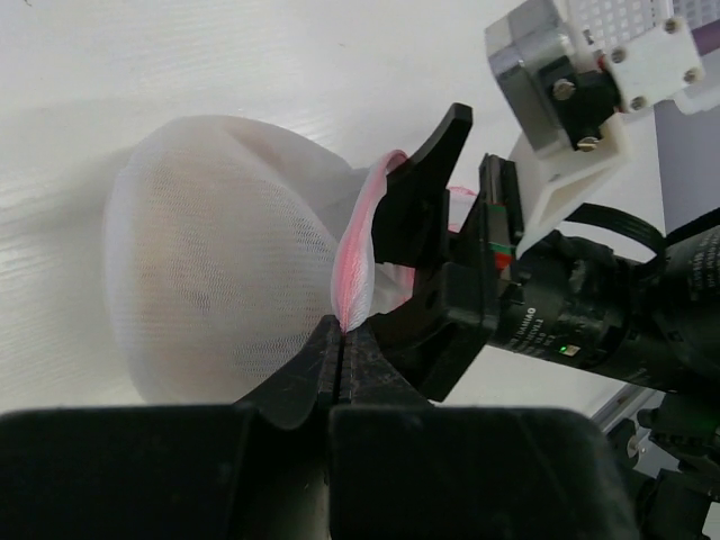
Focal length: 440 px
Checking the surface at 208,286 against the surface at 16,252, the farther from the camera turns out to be the surface at 16,252.
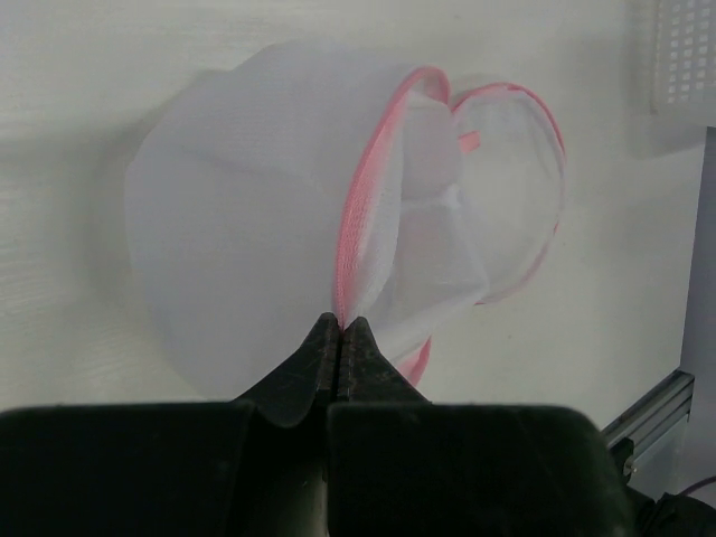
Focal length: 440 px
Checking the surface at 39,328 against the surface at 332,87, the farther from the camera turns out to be the surface at 332,87.
